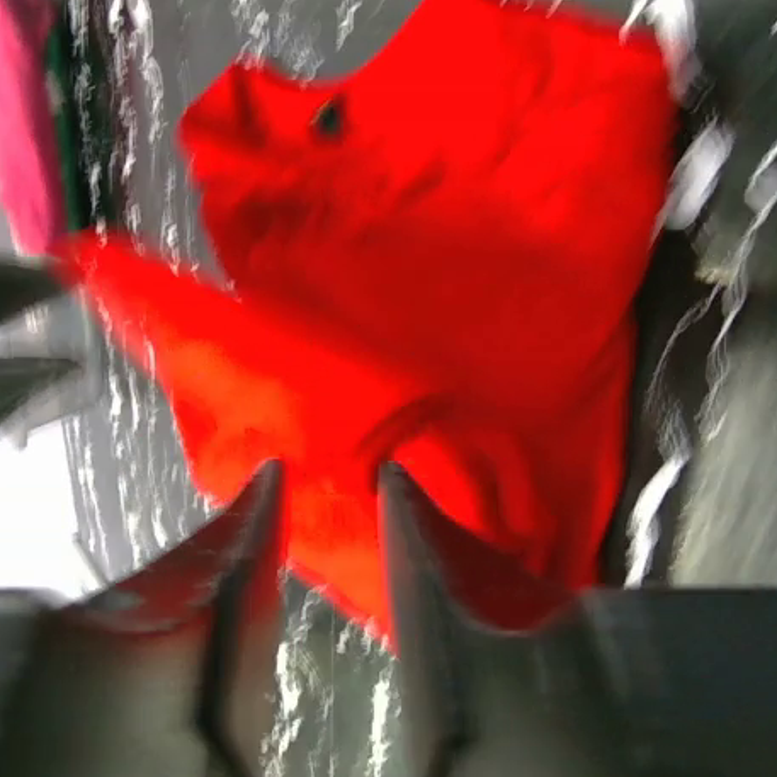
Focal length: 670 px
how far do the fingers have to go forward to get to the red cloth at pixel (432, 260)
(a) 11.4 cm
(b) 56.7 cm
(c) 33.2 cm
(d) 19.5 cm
(a) 11.4 cm
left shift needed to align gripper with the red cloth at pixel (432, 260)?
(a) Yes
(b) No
(b) No
